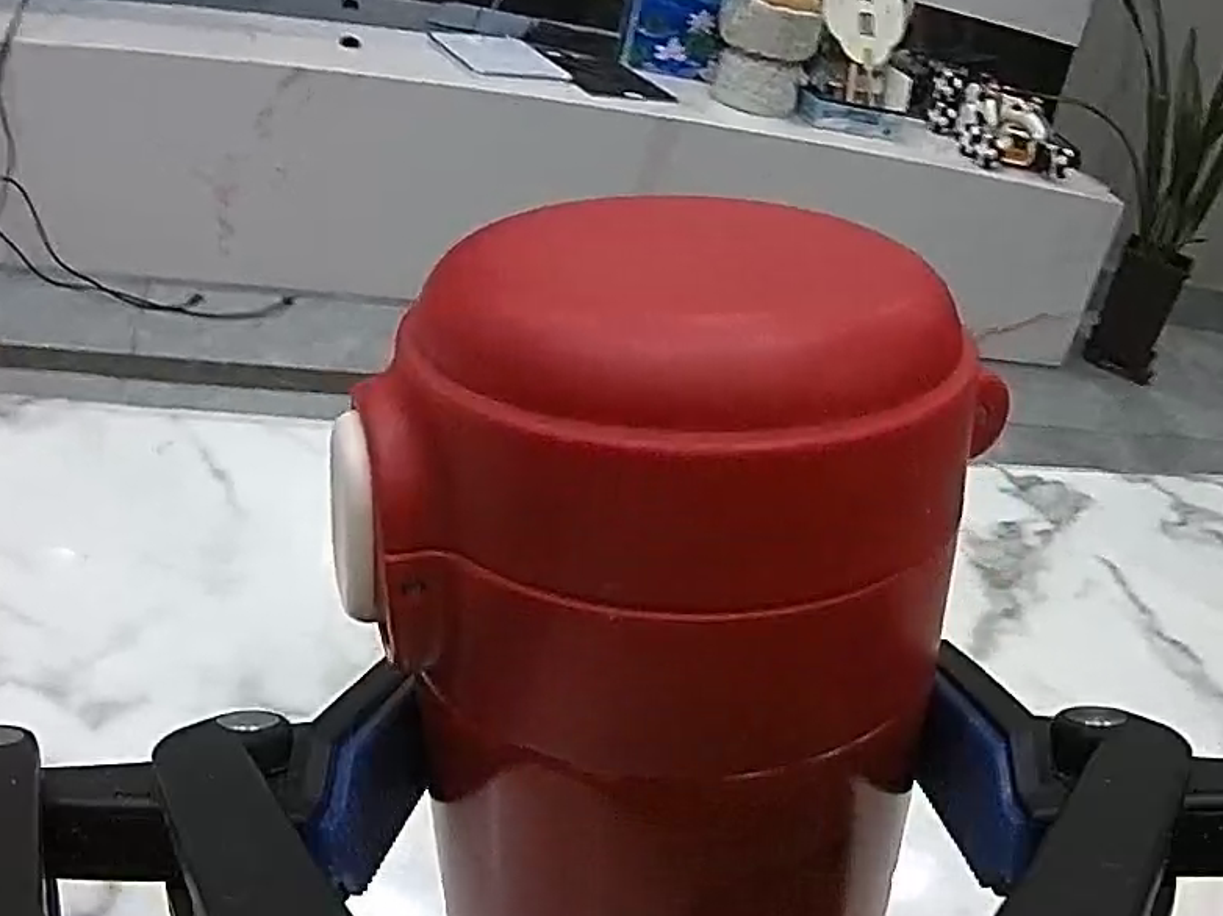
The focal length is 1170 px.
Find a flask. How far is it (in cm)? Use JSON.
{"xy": [674, 594], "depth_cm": 9.2}
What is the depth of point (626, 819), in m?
0.10
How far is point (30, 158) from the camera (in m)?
1.25
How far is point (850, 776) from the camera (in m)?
0.11
